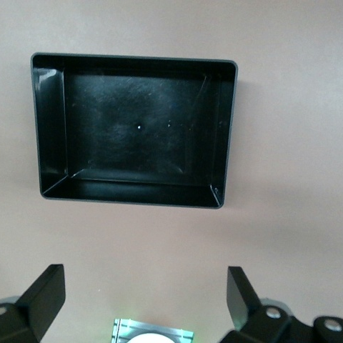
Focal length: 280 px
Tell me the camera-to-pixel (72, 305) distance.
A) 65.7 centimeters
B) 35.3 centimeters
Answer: A
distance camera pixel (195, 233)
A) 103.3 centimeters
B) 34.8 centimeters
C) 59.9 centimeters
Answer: C
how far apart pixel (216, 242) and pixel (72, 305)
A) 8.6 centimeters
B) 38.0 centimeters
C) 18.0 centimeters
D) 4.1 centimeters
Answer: B
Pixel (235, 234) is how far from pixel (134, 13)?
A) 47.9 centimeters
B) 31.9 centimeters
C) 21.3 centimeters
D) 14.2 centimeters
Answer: A
